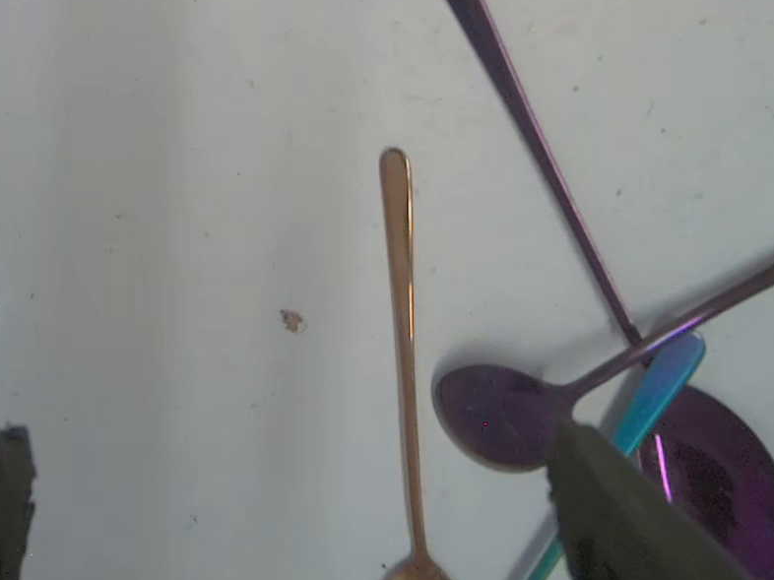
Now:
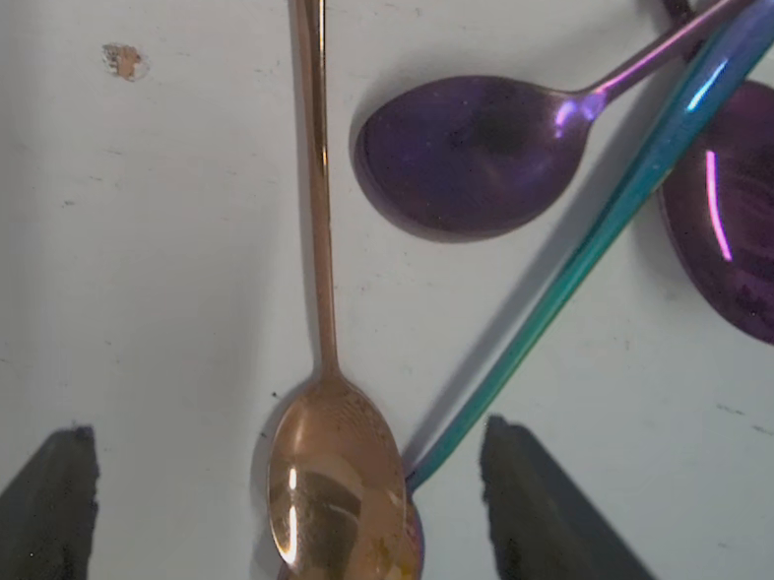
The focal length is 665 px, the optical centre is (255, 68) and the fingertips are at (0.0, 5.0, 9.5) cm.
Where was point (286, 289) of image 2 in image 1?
[390, 487]
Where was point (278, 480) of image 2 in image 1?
out of view
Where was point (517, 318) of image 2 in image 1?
[548, 538]
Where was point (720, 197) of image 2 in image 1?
[668, 468]
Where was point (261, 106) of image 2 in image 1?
[375, 360]
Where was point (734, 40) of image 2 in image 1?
[674, 360]
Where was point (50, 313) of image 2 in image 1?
[234, 481]
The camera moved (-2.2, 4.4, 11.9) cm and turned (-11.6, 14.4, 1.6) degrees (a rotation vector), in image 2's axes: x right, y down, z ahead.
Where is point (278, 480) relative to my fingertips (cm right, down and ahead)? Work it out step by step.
Match in image 1: out of view, so can't triangulate
Depth ~ 19.2 cm
Right of the camera ~ 0.6 cm
Down from the camera ~ 11.1 cm
Offset = (right, down, depth) - fingertips = (0.6, 11.1, 19.2) - (0.0, 5.0, 9.5) = (0.6, 6.1, 9.7) cm
Between the fingers? no
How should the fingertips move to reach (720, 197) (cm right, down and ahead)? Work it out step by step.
Match in image 1: (668, 468)
Lens distortion: small
Corrected for the turn = (668, 468) rotated by (11.6, -14.4, -1.6) degrees = (447, 264)
Parallax in x = 447 - 720 = -273 px
Pixels from centre = 447 - 255 = 192 px
Depth = (focal length * move right - pixels from centre * move ahead) / parallax = (665 * (-2.2) - 192 * 11.9) / (-273) = (-1463 - 2284.8) / (-273) = -3747.8 / (-273) = 13.7 cm
Right of the camera ~ 9.5 cm
Down from the camera ~ 2.4 cm
Offset = (right, down, depth) - fingertips = (9.5, 2.4, 13.7) - (0.0, 5.0, 9.5) = (9.5, -2.6, 4.2) cm
Between the fingers? no
